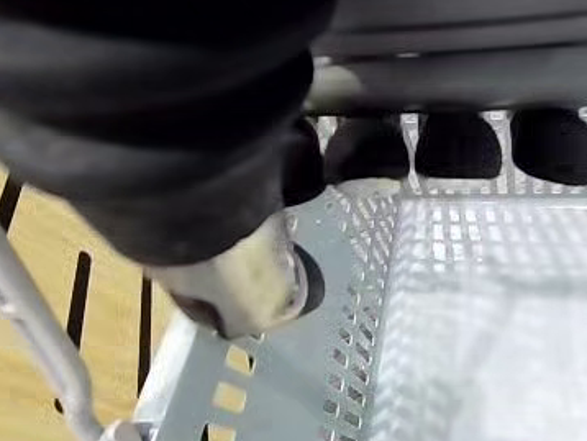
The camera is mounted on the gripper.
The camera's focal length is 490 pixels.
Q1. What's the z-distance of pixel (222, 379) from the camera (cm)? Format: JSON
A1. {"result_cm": 19.8}

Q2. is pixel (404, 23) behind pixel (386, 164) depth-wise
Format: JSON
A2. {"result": false}

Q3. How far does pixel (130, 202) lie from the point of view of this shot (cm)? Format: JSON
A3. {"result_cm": 6.4}

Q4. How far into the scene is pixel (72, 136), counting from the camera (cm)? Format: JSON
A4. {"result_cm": 5.8}

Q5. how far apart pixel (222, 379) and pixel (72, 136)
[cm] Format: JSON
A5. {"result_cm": 15.6}

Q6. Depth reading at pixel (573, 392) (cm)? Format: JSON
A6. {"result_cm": 29.3}

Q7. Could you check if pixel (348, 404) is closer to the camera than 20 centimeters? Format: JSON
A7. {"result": false}

